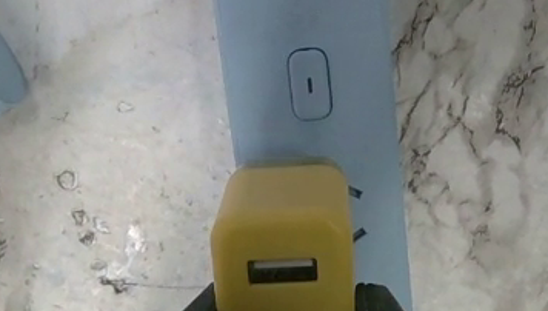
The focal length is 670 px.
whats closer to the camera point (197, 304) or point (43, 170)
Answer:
point (197, 304)
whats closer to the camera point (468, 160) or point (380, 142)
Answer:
point (380, 142)
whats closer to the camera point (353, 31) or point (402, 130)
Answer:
point (353, 31)
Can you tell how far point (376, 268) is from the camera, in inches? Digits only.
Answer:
7.2
